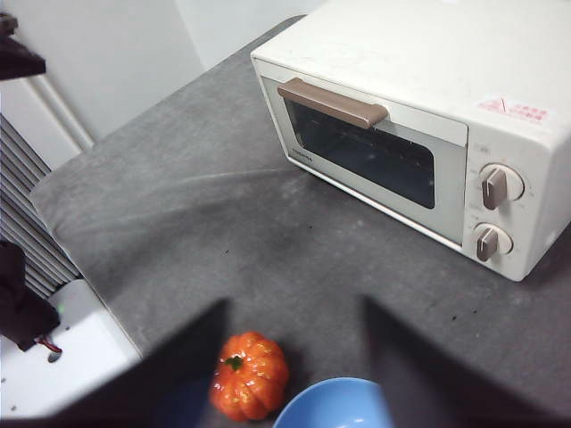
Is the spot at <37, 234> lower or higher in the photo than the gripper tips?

higher

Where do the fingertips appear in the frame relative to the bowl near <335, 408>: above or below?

above

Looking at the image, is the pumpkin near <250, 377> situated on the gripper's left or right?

left

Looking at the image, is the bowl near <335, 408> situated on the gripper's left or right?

right

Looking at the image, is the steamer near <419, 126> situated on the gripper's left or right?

right

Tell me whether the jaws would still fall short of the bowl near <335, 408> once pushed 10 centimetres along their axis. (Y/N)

Y

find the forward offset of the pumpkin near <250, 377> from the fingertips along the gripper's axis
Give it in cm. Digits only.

19.1

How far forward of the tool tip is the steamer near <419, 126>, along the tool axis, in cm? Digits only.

25.6

